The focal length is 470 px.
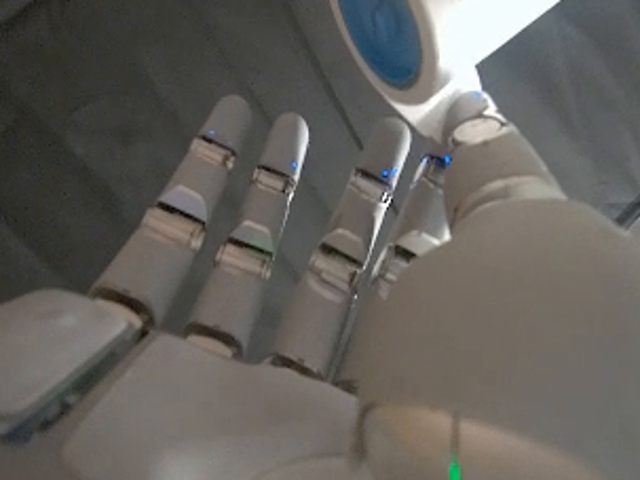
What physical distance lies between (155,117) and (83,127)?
0.072 m

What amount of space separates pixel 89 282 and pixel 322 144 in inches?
12.36

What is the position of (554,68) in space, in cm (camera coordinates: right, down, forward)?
(37.4, -25.1, 75.5)

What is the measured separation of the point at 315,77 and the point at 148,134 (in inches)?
8.30

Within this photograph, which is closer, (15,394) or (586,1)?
(15,394)

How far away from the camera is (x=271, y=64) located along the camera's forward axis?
56.3cm

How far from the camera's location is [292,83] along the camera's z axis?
577 mm

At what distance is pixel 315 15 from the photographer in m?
0.576

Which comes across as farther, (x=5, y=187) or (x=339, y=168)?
(x=339, y=168)

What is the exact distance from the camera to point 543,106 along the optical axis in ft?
2.495

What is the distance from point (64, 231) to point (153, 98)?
16.1cm

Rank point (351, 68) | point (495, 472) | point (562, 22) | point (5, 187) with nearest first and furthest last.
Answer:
point (495, 472) → point (5, 187) → point (351, 68) → point (562, 22)

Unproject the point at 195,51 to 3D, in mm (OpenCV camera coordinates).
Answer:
(-137, -190, 523)

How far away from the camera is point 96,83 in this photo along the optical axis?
48.8 centimetres

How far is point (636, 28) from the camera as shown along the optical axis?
81.4 cm

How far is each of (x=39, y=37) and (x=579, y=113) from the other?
0.784 meters

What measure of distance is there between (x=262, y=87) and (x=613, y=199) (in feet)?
2.286

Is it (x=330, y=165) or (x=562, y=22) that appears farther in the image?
(x=562, y=22)

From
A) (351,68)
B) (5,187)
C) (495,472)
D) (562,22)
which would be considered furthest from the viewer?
(562,22)

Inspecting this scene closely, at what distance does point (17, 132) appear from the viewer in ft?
1.530

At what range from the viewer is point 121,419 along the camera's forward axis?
0.062 meters

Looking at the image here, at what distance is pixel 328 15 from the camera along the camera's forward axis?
0.582m

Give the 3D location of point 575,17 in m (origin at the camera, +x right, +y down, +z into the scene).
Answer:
(0.404, -0.323, 0.752)
